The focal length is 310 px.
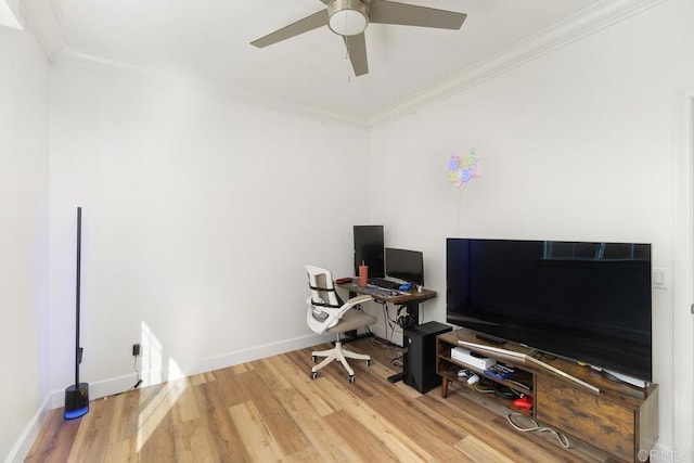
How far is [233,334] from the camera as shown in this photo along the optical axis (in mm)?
3275

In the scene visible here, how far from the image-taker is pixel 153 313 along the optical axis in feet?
9.41

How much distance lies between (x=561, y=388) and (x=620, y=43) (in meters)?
2.22

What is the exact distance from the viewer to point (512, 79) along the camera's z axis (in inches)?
103

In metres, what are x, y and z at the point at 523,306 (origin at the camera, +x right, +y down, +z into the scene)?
(1.27, 0.54, 2.25)

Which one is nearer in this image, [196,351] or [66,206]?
[66,206]

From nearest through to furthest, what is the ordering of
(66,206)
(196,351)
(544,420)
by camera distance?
1. (544,420)
2. (66,206)
3. (196,351)

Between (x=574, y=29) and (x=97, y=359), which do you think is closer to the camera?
(x=574, y=29)

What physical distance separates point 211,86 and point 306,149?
1.16 metres

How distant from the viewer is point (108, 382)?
2670mm

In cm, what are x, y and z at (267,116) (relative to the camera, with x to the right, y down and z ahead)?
(-88, -127, 346)

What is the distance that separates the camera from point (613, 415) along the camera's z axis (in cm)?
169

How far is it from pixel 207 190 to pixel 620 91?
133 inches

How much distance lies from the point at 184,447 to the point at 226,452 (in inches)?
11.4

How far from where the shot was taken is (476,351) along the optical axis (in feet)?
7.88

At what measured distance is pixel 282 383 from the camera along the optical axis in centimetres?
288

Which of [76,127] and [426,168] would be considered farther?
[426,168]

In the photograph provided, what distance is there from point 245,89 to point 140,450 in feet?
10.2

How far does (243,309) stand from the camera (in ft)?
10.9

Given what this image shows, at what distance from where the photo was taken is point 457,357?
2.50 metres

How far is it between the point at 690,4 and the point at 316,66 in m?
2.44

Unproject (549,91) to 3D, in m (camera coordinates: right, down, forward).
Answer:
(1.53, -1.06, 2.37)

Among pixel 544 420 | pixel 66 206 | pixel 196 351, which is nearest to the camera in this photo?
pixel 544 420
